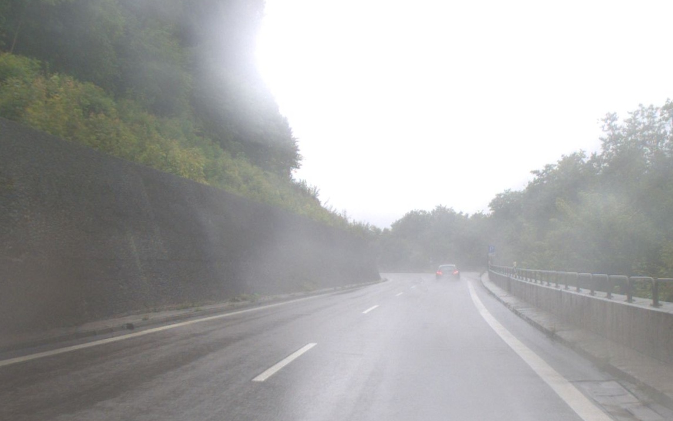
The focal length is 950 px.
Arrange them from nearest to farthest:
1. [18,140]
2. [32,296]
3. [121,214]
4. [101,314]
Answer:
[32,296] → [18,140] → [101,314] → [121,214]

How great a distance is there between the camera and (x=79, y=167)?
25499 millimetres

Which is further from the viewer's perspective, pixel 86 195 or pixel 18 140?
pixel 86 195

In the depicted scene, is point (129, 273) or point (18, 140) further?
point (129, 273)

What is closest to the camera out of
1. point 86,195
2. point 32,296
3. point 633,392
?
point 633,392

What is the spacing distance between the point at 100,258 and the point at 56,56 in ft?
180

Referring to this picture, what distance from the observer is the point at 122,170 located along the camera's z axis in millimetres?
28952

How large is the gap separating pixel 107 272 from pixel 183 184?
38.1 ft

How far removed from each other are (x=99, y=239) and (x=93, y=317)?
9.36ft

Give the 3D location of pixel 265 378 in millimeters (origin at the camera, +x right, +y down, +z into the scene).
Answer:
(-946, 2161, 12876)

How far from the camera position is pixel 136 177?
1188 inches

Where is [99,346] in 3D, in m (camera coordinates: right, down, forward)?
(-4.45, 2.46, 18.31)

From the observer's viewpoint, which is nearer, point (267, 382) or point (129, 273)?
point (267, 382)

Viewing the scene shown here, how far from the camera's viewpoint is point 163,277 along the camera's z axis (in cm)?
2921

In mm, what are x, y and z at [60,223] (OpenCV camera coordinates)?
(-6379, 297, 22718)

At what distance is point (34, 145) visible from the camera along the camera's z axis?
889 inches

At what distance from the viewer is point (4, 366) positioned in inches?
567

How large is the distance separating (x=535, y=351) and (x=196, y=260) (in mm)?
18845

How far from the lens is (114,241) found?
25.8m

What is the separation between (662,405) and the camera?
976 centimetres

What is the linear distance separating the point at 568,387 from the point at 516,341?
7.24 m

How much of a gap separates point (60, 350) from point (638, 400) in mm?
10387

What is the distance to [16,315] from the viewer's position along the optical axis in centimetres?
1870
